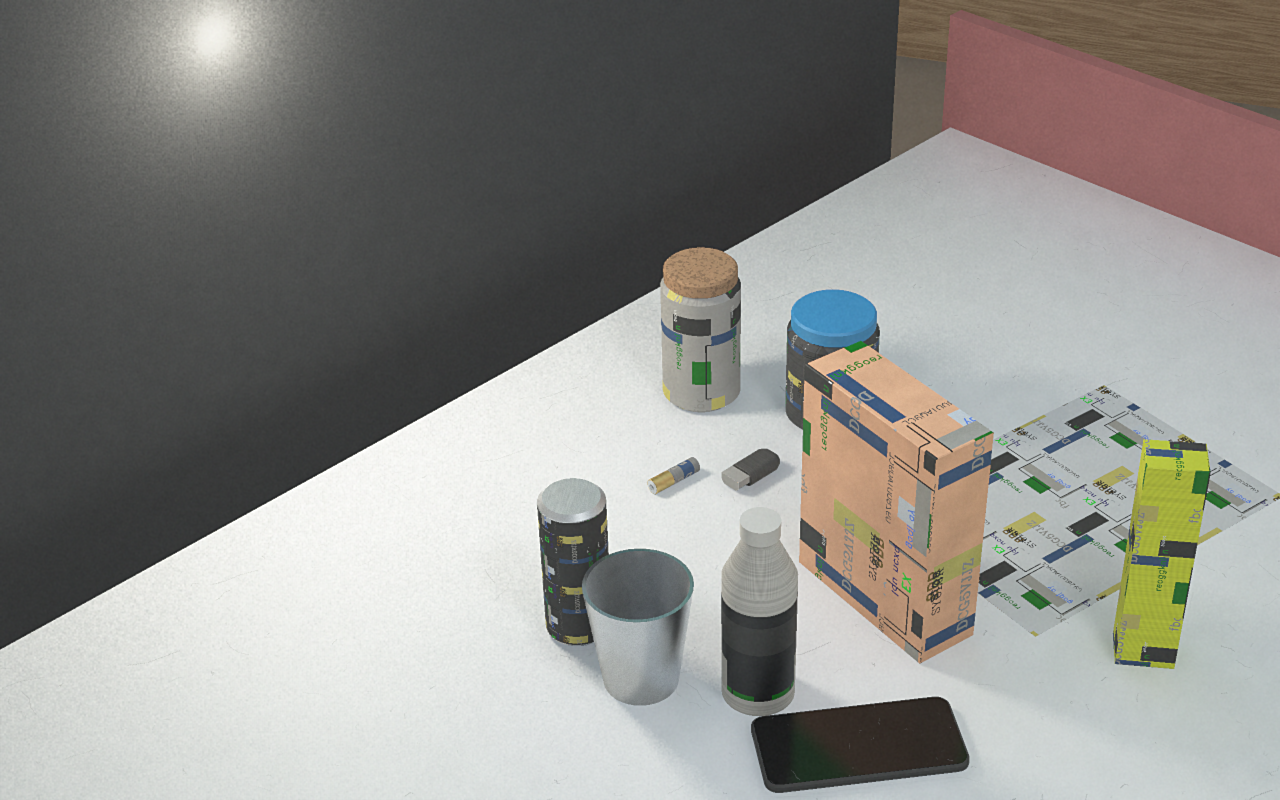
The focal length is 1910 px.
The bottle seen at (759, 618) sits 1.39m from the camera.
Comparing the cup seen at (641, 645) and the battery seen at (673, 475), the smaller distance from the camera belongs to the cup.
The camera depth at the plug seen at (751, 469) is 1.67m.
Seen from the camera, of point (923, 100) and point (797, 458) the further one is point (923, 100).
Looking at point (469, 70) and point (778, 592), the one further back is point (469, 70).
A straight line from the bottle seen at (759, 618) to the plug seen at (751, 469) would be 0.30m long.
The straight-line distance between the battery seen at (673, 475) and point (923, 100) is 2.71m.
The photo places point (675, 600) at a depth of 1.47m.
